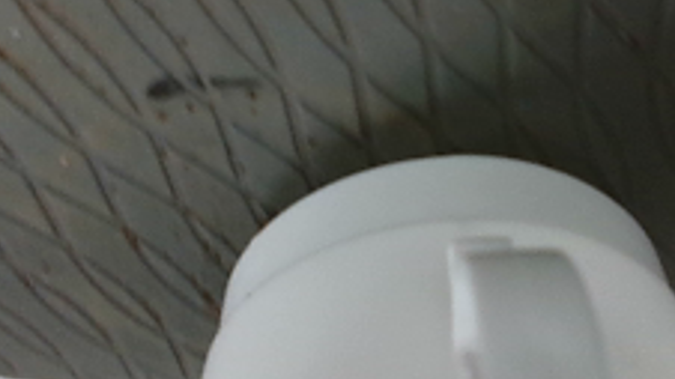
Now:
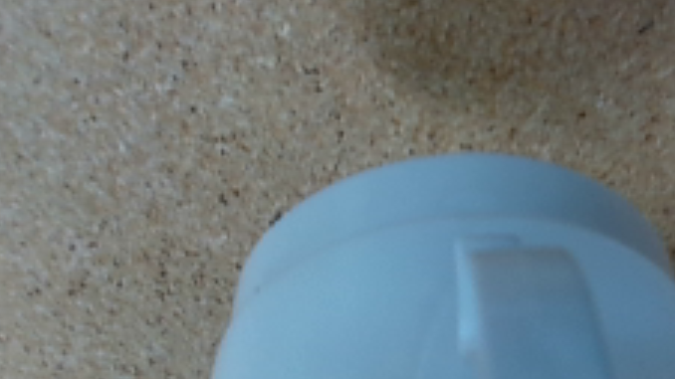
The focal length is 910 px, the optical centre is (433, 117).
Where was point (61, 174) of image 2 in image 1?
out of view
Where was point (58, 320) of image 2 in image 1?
out of view
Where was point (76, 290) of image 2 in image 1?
out of view
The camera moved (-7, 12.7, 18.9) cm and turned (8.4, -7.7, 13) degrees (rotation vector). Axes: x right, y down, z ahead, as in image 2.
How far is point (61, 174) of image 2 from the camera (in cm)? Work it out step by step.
Match in image 1: out of view, so can't triangulate
Depth by eye: about 21.9 cm
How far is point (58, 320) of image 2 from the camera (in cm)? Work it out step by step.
Match in image 1: out of view, so can't triangulate
Depth by eye: about 24.7 cm
